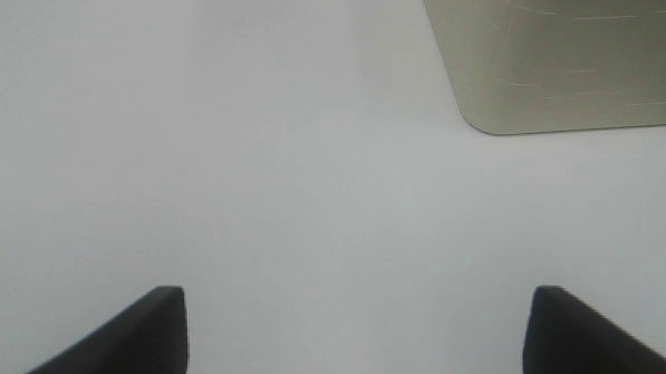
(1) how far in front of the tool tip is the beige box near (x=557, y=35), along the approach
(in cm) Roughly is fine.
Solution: 27
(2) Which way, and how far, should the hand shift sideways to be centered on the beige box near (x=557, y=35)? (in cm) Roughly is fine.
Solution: 14 to the right
